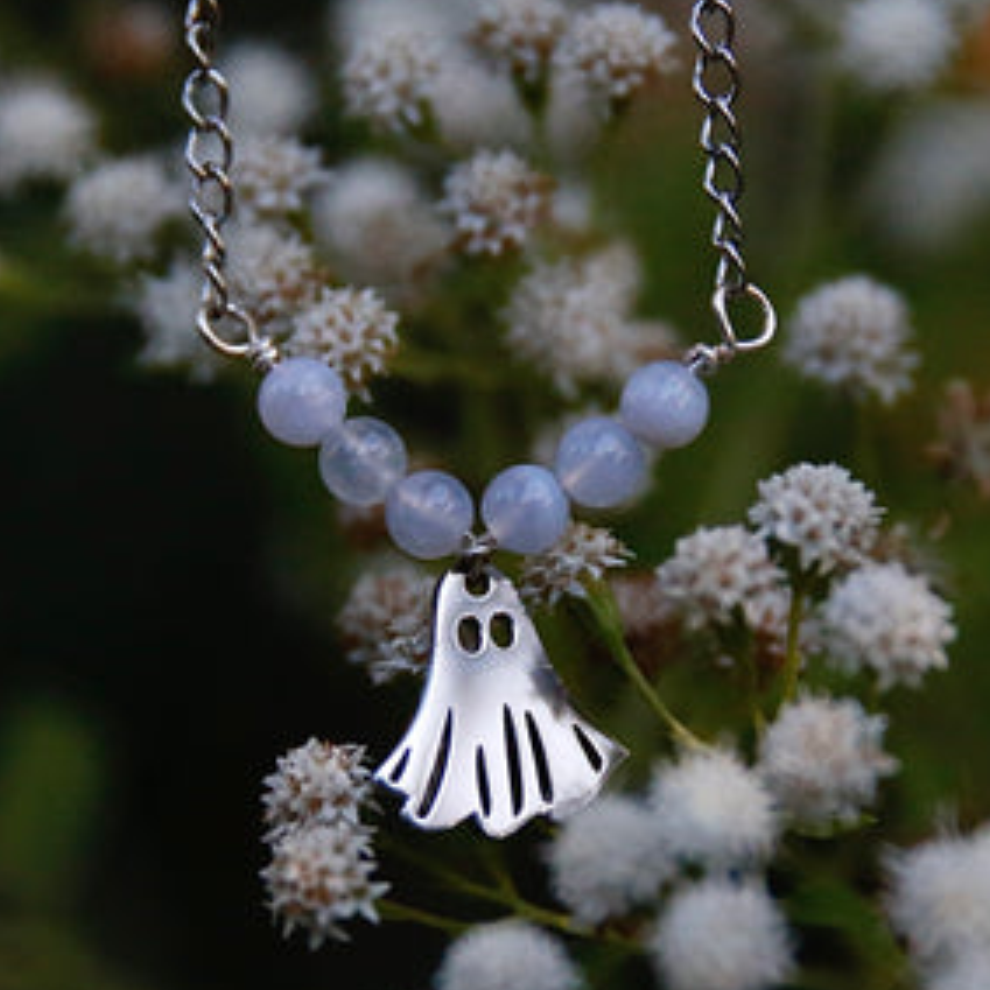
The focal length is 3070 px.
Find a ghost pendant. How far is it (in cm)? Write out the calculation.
Position in the image: (495, 722)
Edge pixels: (474, 568), (508, 830)
Size in pixels = √((508 - 474)² + (830 - 568)²) = 264 px
True size ≈ 1.3 cm
Depth = focal length · true size / size in pixels = 3070 · 1.3 / 264 = 15.1 cm
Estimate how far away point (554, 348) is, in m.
0.164
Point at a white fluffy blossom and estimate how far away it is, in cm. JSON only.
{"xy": [974, 886], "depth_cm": 14.0}
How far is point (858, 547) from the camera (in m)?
0.148
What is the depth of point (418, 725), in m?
0.148
